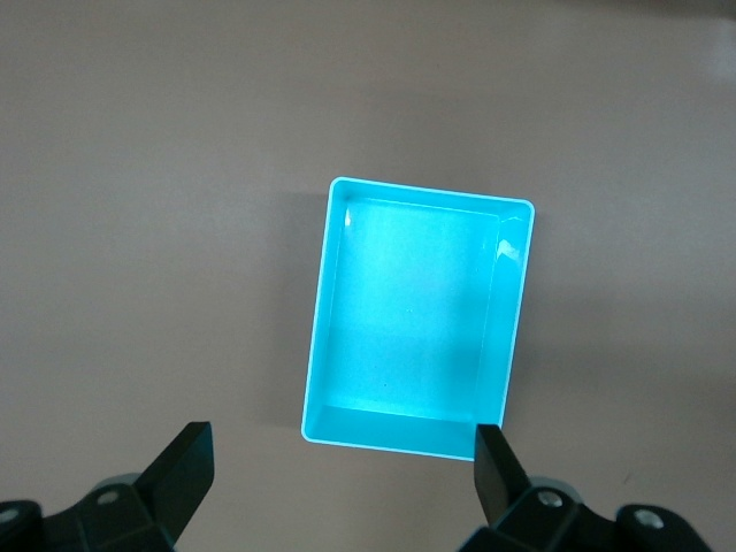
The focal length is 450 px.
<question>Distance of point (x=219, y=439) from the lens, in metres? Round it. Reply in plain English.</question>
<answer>Point (x=219, y=439) appears at a camera distance of 0.65 m.</answer>
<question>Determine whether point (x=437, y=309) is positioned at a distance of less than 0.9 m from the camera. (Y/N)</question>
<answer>Y</answer>
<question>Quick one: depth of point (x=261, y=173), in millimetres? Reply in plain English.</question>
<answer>From where the picture was taken, point (x=261, y=173) is about 619 mm away.</answer>
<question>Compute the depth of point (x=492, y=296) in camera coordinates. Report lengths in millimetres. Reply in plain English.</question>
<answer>From the lens, point (x=492, y=296) is about 626 mm away.</answer>
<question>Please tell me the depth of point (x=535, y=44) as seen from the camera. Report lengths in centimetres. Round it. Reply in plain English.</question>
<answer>Point (x=535, y=44) sits 61 cm from the camera.</answer>
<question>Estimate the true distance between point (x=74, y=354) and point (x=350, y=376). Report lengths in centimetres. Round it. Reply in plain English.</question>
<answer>Measured in 3D, the distance from point (x=74, y=354) to point (x=350, y=376) is 40 cm.</answer>
